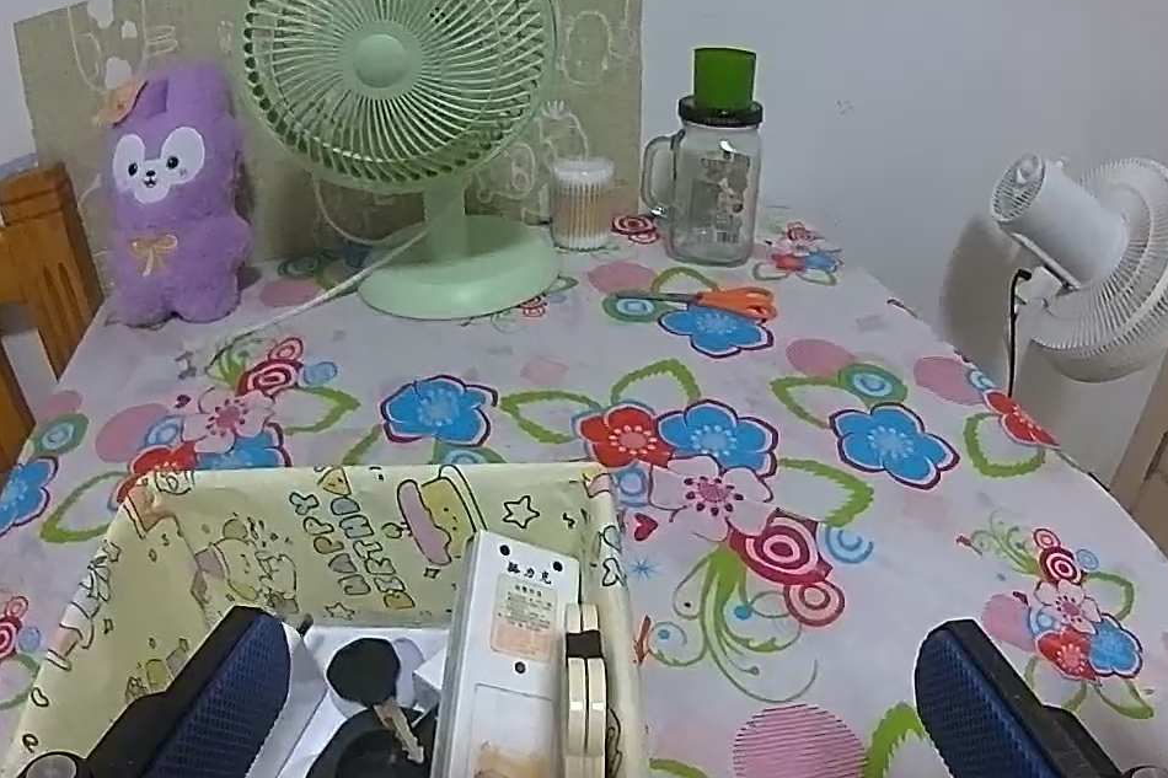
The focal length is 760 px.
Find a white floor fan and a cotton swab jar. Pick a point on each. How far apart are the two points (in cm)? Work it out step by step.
White floor fan: pixel (1118, 241), depth ≈ 70.3 cm
Cotton swab jar: pixel (578, 184), depth ≈ 65.4 cm
Offset across the image ≈ 61.3 cm
Depth offset = 70.3 − 65.4 = 4.9 cm
Straight-line distance = √(offset across the image² + depth offset²) = √(61.3² + 4.9²) = 61.5 cm
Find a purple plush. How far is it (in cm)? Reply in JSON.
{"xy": [175, 146], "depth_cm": 53.2}
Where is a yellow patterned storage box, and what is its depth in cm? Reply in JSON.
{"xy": [366, 546], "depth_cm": 29.3}
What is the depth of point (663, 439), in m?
0.456
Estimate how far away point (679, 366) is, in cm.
52.0
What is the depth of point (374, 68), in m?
0.423
